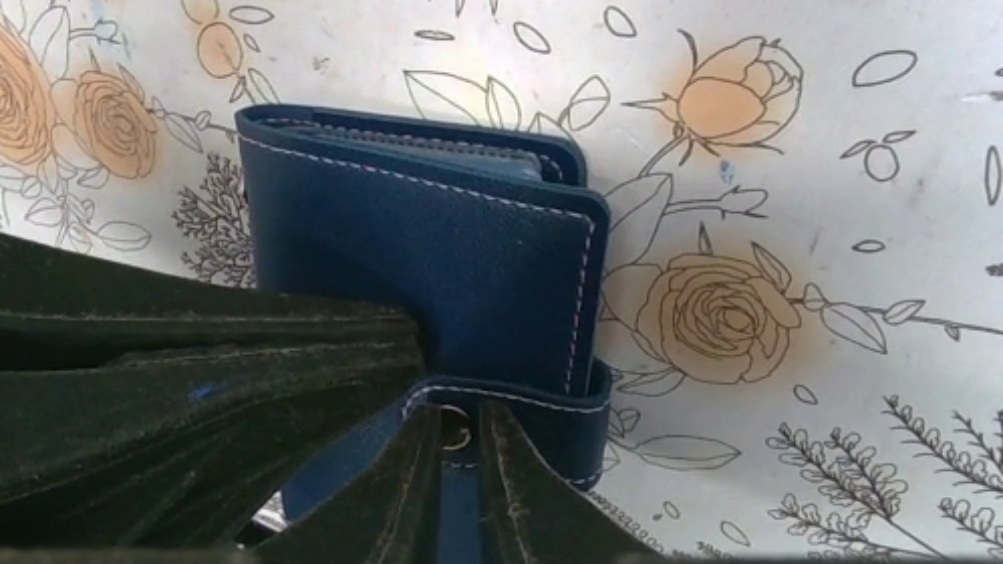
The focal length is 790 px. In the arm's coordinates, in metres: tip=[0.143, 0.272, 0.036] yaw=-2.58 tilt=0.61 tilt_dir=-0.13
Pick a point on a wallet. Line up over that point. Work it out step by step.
Wallet: pixel (472, 228)
Where the gripper would land: (468, 410)
Error right in the picture ~ -0.001 m
Error up in the picture ~ 0.036 m
Picture right, in the arm's axes = (cos(yaw), sin(yaw)) = (cos(-2.58), sin(-2.58)) = (-0.846, -0.533)
Picture up, in the arm's axes = (-sin(yaw), cos(yaw)) = (0.533, -0.846)
Move = error right * picture right + error up * picture up = -0.001 * (-0.846, -0.533) + 0.036 * (0.533, -0.846) = (0.020, -0.030) m
Goal = tip + move = (0.143, 0.272) + (0.020, -0.030) = (0.163, 0.242) m
Length of the move = sqrt(0.020**2 + (-0.030)**2) = 0.036 m
Lined up before moving (within 0.02 m)? 0.036 >= 0.02, so no
